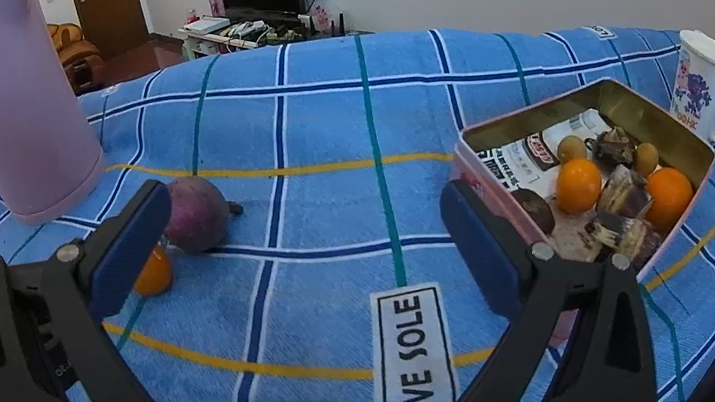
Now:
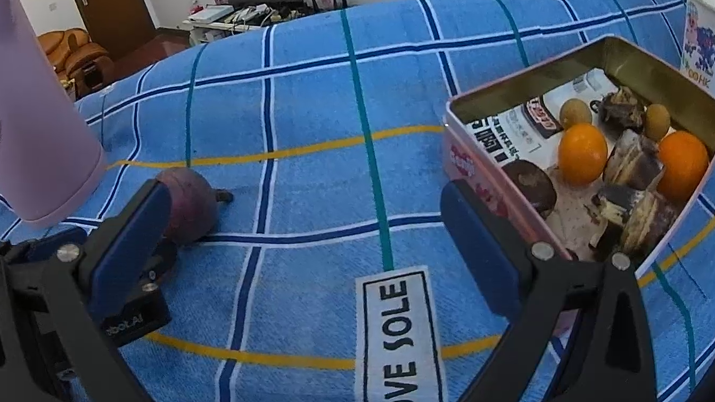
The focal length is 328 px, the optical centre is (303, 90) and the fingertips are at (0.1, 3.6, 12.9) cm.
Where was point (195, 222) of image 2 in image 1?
[209, 232]
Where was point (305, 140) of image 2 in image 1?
[317, 159]
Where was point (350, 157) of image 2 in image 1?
[360, 178]
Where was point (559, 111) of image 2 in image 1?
[557, 146]
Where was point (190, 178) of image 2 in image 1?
[205, 187]
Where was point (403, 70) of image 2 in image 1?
[412, 99]
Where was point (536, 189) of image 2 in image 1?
[538, 215]
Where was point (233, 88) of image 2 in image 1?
[245, 102]
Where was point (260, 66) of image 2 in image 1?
[273, 83]
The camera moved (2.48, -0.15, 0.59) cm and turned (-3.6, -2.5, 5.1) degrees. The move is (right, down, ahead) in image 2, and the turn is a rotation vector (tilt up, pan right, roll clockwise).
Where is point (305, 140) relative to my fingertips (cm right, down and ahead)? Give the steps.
In image 1: (317, 159)
Lens distortion: small
With the camera's turn undone = (317, 159) rotated by (3.6, 2.5, -5.1) degrees = (336, 136)
Parallax in x = 336 - 305 = 31 px
Pixels from centre = 336 - 303 = 33 px
Depth = (focal length * move right - pixels from centre * move ahead) / parallax = (328 * 2.48 - 33 * 0.59) / 31 = (813.44 - 19.47) / 31 = 793.97 / 31 = 25.6 cm
Right of the camera = (x - centre x) * depth / focal length = (305 - 303) * 25.6 / 328 = 0.2 cm
Down from the camera = (y - centre y) * depth / focal length = (140 - 90) * 25.6 / 328 = 3.9 cm
From the fingertips = (right, down, depth) - fingertips = (0.2, 3.9, 25.6) - (0.1, 3.6, 12.9) = (0.1, 0.3, 12.7) cm
Would the fingertips close on that exact spot? no
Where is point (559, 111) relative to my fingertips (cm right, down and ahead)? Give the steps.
In image 1: (557, 146)
Lens distortion: too large to triangulate
Estimated depth ≈ 18.2 cm
Right of the camera ≈ 18.5 cm
Down from the camera ≈ 1.5 cm
From the fingertips = (right, down, depth) - fingertips = (18.5, 1.5, 18.2) - (0.1, 3.6, 12.9) = (18.4, -2.1, 5.3) cm
Would the fingertips close on that exact spot? no
